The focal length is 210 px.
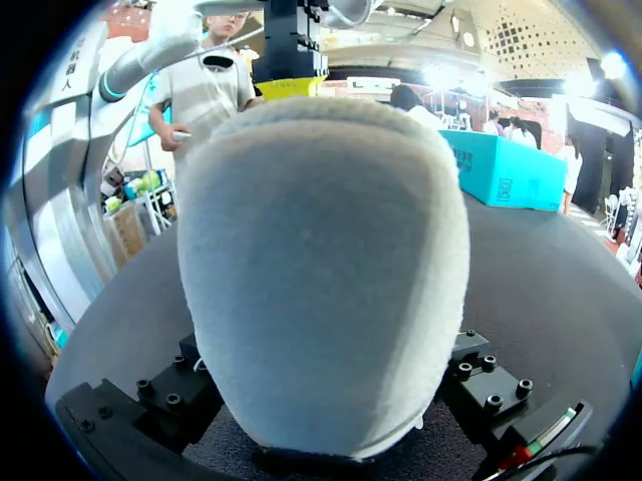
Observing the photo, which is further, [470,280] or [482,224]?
[482,224]

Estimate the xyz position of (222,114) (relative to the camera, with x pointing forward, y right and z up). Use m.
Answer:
(0.634, -0.451, 0.528)

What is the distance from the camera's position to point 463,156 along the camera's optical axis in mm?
387

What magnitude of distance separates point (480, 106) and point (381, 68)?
2.703 meters

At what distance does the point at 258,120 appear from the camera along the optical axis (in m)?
0.038

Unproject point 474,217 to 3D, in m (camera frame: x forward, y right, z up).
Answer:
(0.284, 0.224, 0.046)

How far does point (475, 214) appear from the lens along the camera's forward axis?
11.55 inches

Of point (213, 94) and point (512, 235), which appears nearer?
point (512, 235)

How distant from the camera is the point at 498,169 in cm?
28.7

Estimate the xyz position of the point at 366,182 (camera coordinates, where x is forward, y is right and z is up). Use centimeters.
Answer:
(3.6, 0.6, 1.1)

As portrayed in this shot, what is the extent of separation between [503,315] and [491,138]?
336mm

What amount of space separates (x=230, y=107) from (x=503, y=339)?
3.309ft

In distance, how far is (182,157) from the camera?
60.6cm

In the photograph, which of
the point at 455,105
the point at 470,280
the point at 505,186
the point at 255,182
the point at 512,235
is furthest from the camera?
the point at 455,105

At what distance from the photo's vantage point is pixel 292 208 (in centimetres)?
3.6

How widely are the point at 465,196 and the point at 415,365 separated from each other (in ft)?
1.435

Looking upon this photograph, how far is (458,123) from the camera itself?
3247 mm

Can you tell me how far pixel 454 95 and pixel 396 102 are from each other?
182.21 inches

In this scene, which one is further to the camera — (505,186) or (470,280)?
(505,186)

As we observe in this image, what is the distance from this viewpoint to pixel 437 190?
1.51 inches

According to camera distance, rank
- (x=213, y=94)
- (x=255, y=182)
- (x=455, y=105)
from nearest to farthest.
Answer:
(x=255, y=182) → (x=213, y=94) → (x=455, y=105)

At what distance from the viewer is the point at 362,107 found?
0.038m

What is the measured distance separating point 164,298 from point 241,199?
0.213 meters
